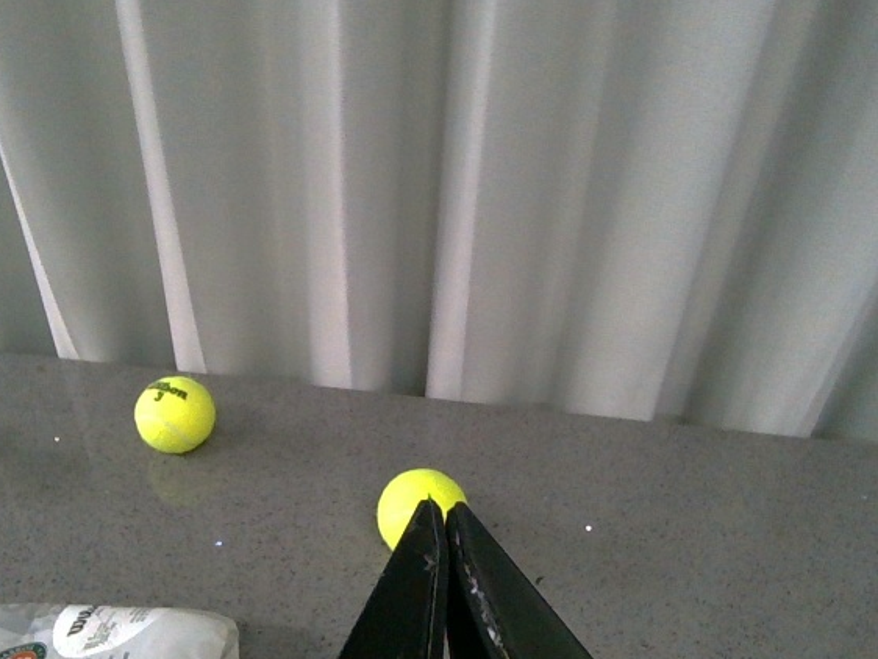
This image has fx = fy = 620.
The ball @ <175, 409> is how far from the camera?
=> 53.0 centimetres
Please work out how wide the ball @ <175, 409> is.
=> 6.7 centimetres
